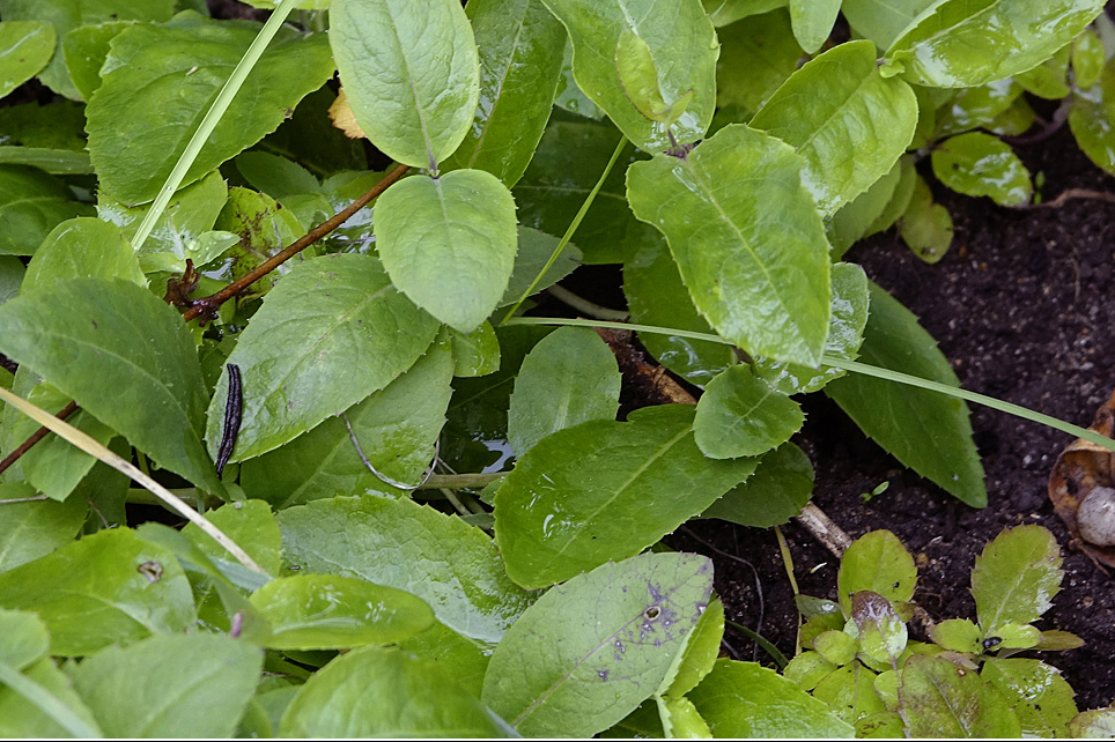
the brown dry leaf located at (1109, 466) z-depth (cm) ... 37.2
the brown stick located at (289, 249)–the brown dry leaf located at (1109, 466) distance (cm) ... 17.8
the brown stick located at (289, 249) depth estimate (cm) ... 34.2
